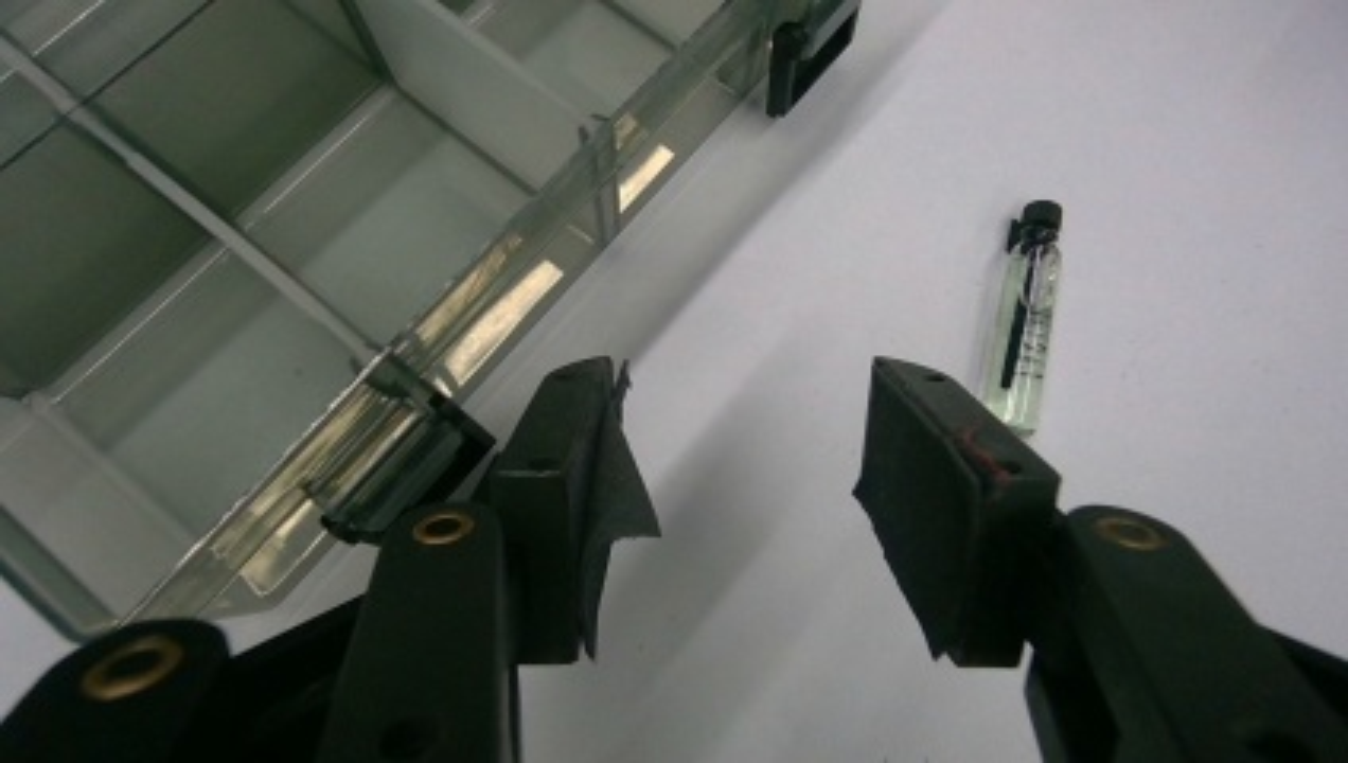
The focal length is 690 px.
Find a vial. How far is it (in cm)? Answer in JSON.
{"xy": [1025, 319], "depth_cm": 14.2}
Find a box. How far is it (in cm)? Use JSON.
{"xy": [287, 240], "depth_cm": 14.3}
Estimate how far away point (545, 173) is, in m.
0.14
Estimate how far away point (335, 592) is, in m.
0.12
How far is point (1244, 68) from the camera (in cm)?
16.9
